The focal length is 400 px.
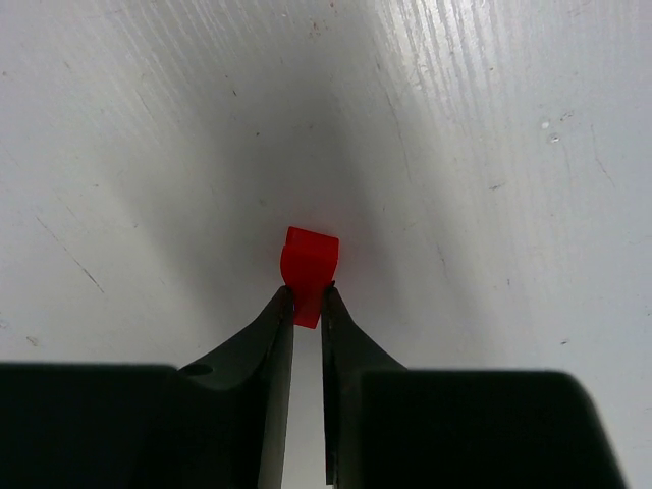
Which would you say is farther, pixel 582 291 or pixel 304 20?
pixel 582 291

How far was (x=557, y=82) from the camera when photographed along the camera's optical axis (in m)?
0.117

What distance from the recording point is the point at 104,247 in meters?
0.152

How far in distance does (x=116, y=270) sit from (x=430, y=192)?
0.406 ft

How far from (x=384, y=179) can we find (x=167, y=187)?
0.247ft

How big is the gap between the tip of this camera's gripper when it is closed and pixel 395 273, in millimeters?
34

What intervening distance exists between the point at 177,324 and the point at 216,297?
0.078 feet

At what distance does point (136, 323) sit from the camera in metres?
0.171

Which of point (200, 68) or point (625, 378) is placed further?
point (625, 378)

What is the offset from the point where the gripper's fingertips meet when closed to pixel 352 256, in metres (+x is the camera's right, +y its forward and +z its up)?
(0.016, 0.001, 0.014)

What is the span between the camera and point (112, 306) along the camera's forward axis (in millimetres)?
167

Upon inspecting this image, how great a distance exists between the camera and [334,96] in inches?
4.79

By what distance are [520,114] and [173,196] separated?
11.7cm

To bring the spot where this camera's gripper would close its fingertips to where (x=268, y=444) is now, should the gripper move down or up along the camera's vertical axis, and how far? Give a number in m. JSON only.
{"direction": "down", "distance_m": 0.021}

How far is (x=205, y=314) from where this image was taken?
16.7cm

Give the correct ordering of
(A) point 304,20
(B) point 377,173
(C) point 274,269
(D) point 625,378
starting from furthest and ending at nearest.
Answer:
(D) point 625,378 → (C) point 274,269 → (B) point 377,173 → (A) point 304,20

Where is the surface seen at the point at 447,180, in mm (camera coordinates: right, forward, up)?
(41, 134, 24)

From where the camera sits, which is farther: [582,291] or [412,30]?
[582,291]

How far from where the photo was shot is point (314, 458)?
216 mm

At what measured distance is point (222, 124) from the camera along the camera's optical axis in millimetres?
127

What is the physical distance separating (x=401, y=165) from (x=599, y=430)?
110 millimetres

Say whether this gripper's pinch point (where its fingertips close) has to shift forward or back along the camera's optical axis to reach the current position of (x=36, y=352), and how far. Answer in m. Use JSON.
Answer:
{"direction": "forward", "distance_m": 0.033}

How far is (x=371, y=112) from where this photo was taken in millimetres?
124

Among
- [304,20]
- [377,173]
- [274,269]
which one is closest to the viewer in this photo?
[304,20]

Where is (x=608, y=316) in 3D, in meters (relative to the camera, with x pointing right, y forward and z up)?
(0.115, 0.160, -0.027)

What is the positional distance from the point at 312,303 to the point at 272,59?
82mm

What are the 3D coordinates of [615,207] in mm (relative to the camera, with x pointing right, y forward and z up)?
(100, 137, 15)
